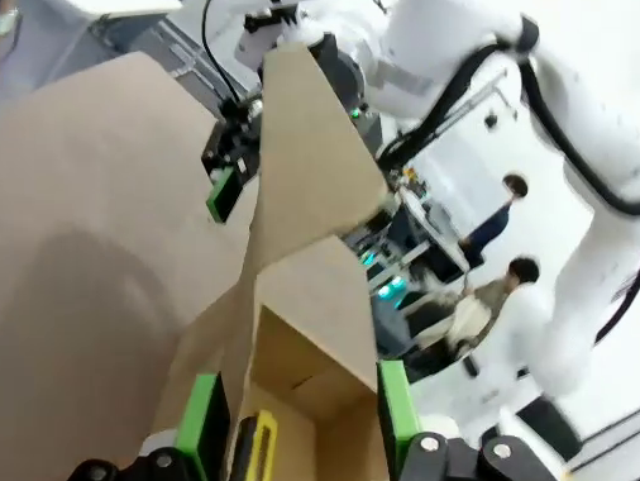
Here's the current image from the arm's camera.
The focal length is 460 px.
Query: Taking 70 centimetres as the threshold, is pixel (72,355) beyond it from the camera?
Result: no
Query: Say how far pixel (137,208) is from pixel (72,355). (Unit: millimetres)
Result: I get 202 millimetres.
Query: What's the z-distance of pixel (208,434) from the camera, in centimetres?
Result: Approximately 11.7 centimetres.
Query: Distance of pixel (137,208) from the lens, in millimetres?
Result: Roughly 451 millimetres.
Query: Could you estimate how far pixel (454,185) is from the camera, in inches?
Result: About 98.1 inches from the camera.
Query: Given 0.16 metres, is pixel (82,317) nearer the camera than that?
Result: no
